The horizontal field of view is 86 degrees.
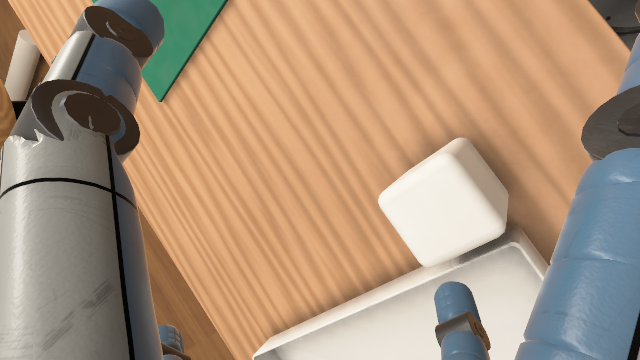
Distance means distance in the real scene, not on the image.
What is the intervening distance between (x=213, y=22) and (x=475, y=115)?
0.406 metres

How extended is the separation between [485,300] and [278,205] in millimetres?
322

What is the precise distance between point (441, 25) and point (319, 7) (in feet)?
0.520

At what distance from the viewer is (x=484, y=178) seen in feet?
1.104

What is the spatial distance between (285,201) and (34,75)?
8.518 ft

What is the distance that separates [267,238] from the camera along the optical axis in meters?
0.591

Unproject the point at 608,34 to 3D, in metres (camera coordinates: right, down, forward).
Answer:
(0.267, -0.135, 0.320)

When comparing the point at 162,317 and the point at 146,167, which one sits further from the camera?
the point at 162,317

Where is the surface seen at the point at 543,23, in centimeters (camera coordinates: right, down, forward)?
(22.1, -15.4, 34.1)

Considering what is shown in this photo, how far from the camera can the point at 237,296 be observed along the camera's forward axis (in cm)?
66.7

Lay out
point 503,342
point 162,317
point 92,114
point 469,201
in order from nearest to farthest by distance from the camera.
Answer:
point 92,114 → point 469,201 → point 503,342 → point 162,317

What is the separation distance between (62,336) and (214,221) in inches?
24.85

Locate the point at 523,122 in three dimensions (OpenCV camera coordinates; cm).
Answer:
(21.8, -6.1, 36.9)

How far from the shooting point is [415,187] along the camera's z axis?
320 mm

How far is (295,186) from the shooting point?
53.6 cm

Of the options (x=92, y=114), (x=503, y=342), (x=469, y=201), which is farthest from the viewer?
(x=503, y=342)

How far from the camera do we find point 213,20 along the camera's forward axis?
20.85 inches

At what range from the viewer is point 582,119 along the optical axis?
0.345 m

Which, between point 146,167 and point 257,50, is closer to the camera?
point 257,50

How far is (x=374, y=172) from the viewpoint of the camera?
46.7 cm

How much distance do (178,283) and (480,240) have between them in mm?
2072

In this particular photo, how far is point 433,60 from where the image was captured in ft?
1.304

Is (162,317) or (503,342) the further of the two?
(162,317)
